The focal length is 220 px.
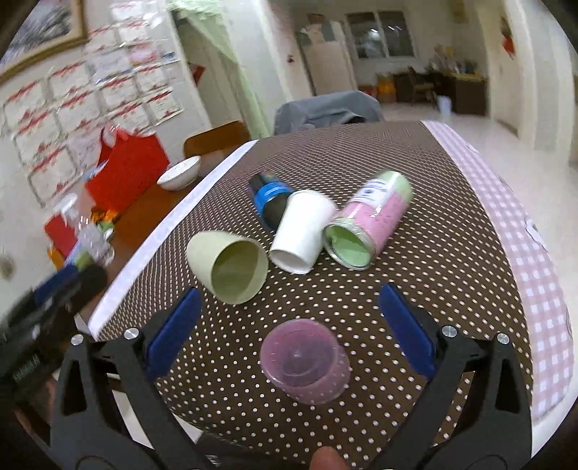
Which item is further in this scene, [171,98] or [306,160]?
[171,98]

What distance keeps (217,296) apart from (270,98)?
2425 millimetres

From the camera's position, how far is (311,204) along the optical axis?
0.272m

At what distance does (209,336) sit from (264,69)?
8.142 feet

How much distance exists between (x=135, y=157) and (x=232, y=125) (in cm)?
50.1

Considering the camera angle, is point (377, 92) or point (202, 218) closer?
point (202, 218)

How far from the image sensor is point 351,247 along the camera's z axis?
0.258 m

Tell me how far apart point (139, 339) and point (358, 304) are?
0.676 ft

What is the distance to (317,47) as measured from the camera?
2.802m

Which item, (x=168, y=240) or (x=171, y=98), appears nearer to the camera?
(x=168, y=240)

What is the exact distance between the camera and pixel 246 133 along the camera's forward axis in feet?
3.293

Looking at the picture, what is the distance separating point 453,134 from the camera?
0.471 m

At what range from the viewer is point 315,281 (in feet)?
0.844

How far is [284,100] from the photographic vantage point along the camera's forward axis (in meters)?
2.180

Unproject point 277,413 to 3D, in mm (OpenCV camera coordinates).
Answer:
(-12, 167, 144)

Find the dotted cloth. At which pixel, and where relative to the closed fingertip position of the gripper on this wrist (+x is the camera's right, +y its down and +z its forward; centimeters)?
(415, 253), offset (15.3, 0.0, 11.2)

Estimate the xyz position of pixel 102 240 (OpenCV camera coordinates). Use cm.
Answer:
(-50.9, 4.7, 44.3)

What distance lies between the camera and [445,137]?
460mm
